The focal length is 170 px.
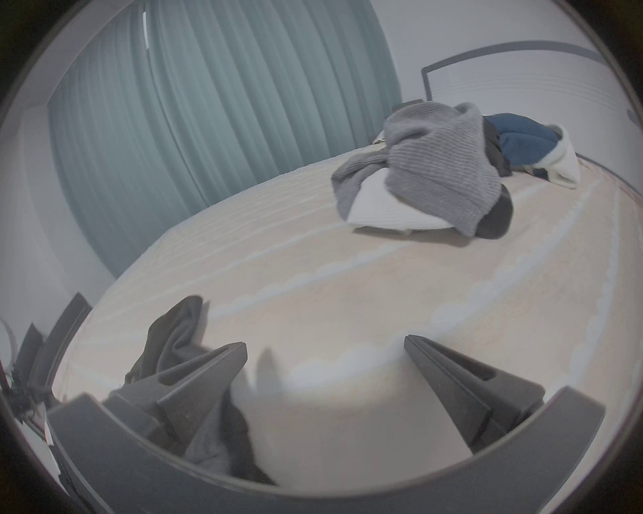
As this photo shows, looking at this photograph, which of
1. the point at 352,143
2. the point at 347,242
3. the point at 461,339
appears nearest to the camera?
the point at 461,339

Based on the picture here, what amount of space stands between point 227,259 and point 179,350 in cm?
15.6

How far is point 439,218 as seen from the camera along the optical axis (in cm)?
11.6

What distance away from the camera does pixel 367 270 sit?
0.135m

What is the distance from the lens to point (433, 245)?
13.4 centimetres

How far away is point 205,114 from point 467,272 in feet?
5.035

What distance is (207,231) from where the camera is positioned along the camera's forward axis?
44.0cm

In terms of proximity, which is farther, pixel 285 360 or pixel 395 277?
pixel 395 277

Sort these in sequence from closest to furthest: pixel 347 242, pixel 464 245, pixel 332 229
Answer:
pixel 464 245 → pixel 347 242 → pixel 332 229

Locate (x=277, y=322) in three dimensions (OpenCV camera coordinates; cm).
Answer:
(-3.2, 4.8, 12.1)

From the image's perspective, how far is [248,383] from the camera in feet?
0.288

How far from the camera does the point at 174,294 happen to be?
20.7 cm

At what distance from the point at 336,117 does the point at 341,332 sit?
4.573 ft

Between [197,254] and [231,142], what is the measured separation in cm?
110.3

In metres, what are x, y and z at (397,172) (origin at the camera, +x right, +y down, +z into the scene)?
(0.061, -0.069, 0.125)

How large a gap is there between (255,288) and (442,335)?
0.505ft

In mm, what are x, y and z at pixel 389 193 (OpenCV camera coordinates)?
(61, -57, 145)

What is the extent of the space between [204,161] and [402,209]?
1.424 m

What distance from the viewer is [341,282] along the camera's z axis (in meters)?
0.134

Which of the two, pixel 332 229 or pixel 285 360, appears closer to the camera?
pixel 285 360

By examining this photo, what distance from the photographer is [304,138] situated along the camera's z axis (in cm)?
106.4

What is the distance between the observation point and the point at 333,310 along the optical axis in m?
0.116

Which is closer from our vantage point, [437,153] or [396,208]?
[437,153]
